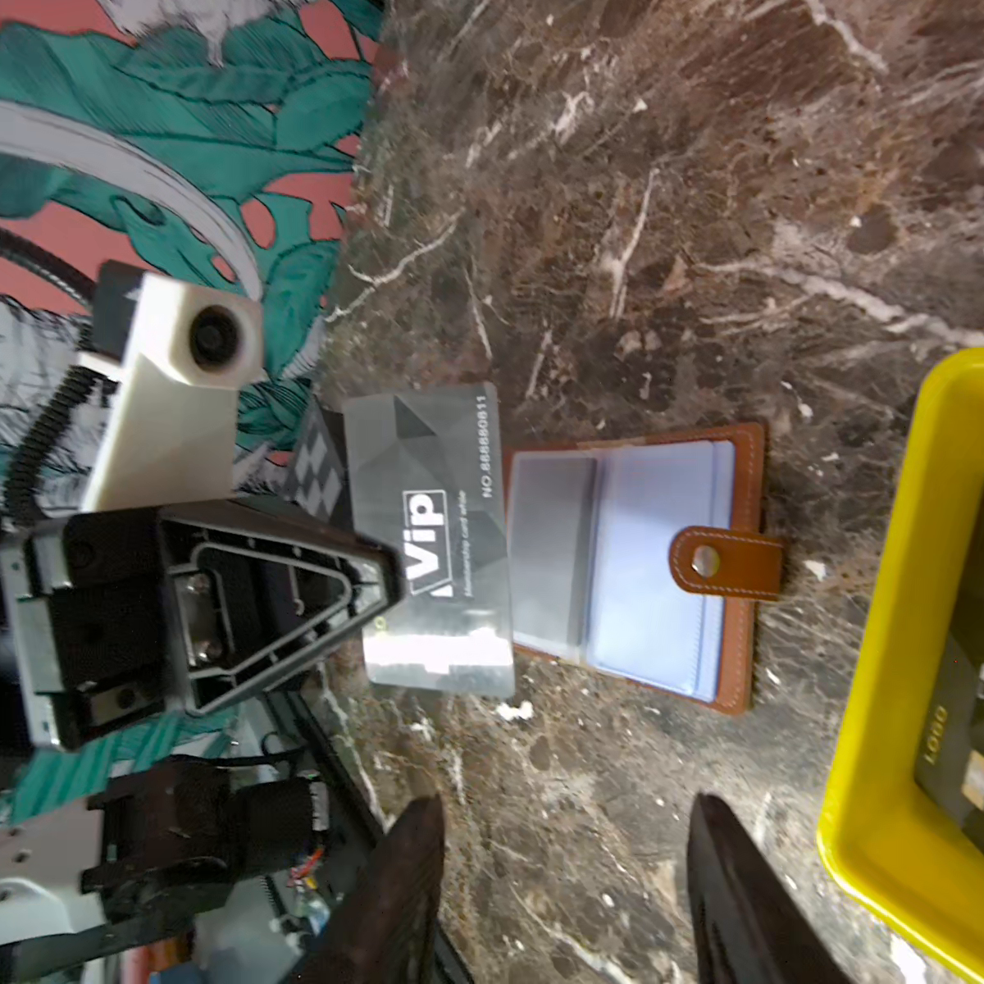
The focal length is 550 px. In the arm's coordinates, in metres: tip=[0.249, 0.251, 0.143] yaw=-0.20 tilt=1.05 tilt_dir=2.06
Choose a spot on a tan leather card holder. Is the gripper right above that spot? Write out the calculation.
Tan leather card holder: at (638, 562)
Where the gripper would land: (852, 752)
Gap right in the image: about -0.076 m
Gap up in the image: about 0.067 m
Image right, in the arm's axes = (cos(yaw), sin(yaw)) = (cos(-0.20), sin(-0.20)) = (0.980, -0.199)
Image up, in the arm's axes = (-sin(yaw), cos(yaw)) = (0.199, 0.980)
Move = gap right * image right + gap up * image up = -0.076 * (0.980, -0.199) + 0.067 * (0.199, 0.980) = (-0.061, 0.081) m
Goal = tip + move = (0.249, 0.251) + (-0.061, 0.081) = (0.188, 0.332) m
Length of the move = sqrt((-0.061)^2 + 0.081^2) = 0.101 m
Lined up (within 0.02 m)? 0.101 >= 0.02, so no
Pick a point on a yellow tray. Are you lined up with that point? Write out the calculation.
Yellow tray: at (886, 597)
Where the gripper would land: (852, 752)
Gap right in the image: about 0.030 m
Gap up in the image: about 0.041 m
Image right, in the arm's axes = (cos(yaw), sin(yaw)) = (cos(-0.20), sin(-0.20)) = (0.980, -0.199)
Image up, in the arm's axes = (-sin(yaw), cos(yaw)) = (0.199, 0.980)
Move = gap right * image right + gap up * image up = 0.030 * (0.980, -0.199) + 0.041 * (0.199, 0.980) = (0.038, 0.034) m
Goal = tip + move = (0.249, 0.251) + (0.038, 0.034) = (0.287, 0.285) m
Length of the move = sqrt(0.038^2 + 0.034^2) = 0.051 m
Lined up (within 0.02 m)? 0.051 >= 0.02, so no
